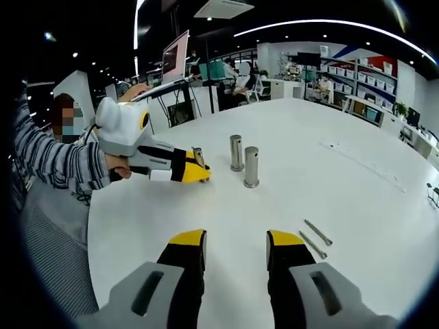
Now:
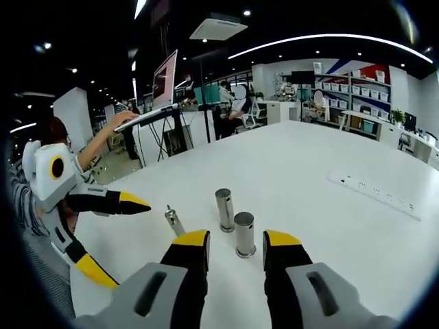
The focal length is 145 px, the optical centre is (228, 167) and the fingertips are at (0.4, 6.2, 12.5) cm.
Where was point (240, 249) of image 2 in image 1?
[247, 181]
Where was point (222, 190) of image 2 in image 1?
[234, 136]
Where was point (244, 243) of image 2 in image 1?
[250, 174]
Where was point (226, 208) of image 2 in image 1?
[237, 149]
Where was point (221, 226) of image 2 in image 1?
[231, 167]
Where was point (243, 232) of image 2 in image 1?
[250, 164]
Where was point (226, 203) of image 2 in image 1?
[237, 145]
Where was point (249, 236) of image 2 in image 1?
[254, 169]
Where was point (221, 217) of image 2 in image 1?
[232, 159]
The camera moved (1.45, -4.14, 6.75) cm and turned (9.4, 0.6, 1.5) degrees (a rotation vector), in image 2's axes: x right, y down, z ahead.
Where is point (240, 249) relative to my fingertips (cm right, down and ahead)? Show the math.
In image 1: (247, 181)
Lens distortion: too large to triangulate
Depth by eye ~ 15.1 cm
Right of the camera ~ 1.4 cm
Down from the camera ~ 9.7 cm
From the fingertips = (right, down, depth) - fingertips = (1.4, 9.7, 15.1) - (0.4, 6.2, 12.5) = (1.0, 3.5, 2.6) cm
If I closed now, would that point be between the fingertips? no
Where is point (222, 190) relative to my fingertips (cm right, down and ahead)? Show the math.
In image 1: (234, 136)
Lens distortion: small
Without the rotation = (234, 136) rotated by (-9.4, -0.6, -1.5) degrees = (232, 160)
Parallax in y = 160 - 190 = -30 px
Pixels from centre = 160 - 167 = -7 px
Depth = (focal length * move down - pixels from centre * move ahead) / parallax = (145 * (-4.14) - (-7) * 6.75) / (-30) = (-600.3 - (-47.25)) / (-30) = -553.05 / (-30) = 18.4 cm
Right of the camera = (x - centre x) * depth / focal length = (222 - 228) * 18.4 / 145 = -0.8 cm
Down from the camera = (y - centre y) * depth / focal length = (190 - 167) * 18.4 / 145 = 2.9 cm
From the fingertips = (right, down, depth) - fingertips = (-0.8, 2.9, 18.4) - (0.4, 6.2, 12.5) = (-1.2, -3.3, 5.9) cm
If I closed now, would that point be between the fingertips? no
